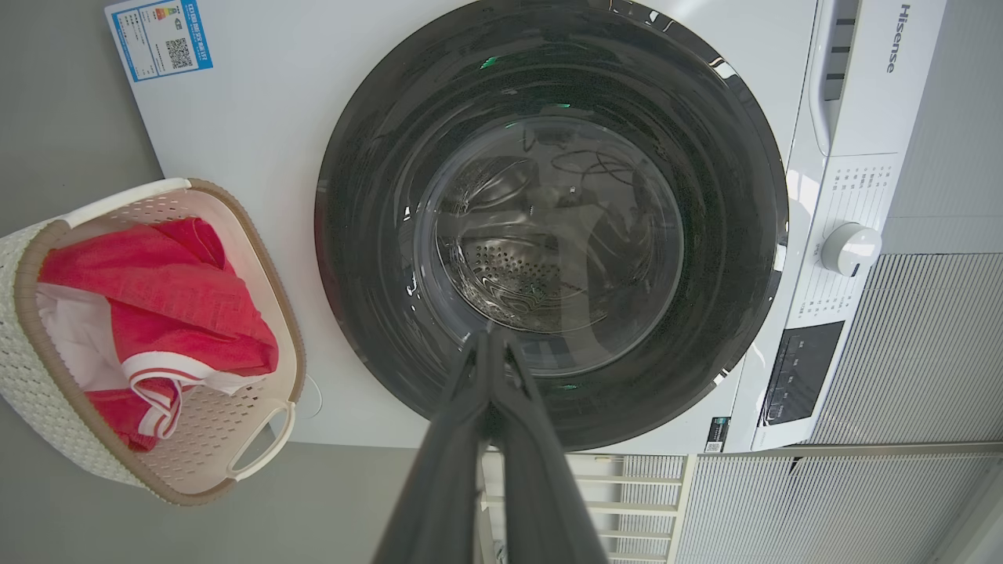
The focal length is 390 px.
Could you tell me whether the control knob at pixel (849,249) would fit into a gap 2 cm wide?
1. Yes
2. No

2

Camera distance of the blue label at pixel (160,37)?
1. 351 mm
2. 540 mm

1

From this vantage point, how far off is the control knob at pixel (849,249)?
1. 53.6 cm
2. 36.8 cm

2

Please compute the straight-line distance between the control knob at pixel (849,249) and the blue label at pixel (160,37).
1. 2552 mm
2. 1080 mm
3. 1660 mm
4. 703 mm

4

